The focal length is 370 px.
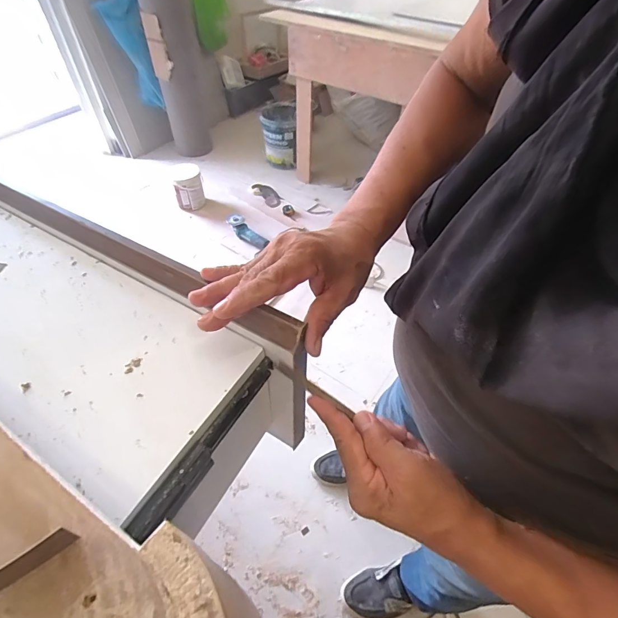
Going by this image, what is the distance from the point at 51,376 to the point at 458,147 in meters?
0.418

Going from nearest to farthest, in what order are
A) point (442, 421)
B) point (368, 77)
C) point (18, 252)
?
point (442, 421) < point (18, 252) < point (368, 77)

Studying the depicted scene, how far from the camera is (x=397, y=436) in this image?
0.332m

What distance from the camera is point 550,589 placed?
0.814 ft

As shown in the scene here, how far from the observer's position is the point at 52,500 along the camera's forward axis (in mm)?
210

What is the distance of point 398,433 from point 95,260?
0.350 metres

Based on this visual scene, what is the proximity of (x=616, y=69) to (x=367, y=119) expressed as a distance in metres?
2.709

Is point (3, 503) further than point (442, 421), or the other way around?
point (442, 421)

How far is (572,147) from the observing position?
0.520 ft

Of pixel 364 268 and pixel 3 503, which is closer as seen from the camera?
pixel 3 503

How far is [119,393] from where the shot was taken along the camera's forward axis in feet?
0.944

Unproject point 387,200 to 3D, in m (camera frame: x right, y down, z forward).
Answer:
(0.073, -0.103, 0.346)

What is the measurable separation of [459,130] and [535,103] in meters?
0.195

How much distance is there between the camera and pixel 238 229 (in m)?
1.861

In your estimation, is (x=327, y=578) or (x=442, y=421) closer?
(x=442, y=421)

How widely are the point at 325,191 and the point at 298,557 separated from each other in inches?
71.93

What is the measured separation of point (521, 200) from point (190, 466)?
0.261 meters

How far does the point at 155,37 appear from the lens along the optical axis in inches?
80.96

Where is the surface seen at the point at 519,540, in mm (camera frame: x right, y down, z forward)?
(145, 159, 270)

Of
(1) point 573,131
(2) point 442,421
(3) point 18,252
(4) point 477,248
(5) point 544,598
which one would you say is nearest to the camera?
(1) point 573,131

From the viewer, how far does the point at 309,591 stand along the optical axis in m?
0.994

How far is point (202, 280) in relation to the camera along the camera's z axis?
0.325 m

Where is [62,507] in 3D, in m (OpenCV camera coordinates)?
(-0.139, 0.111, 0.208)
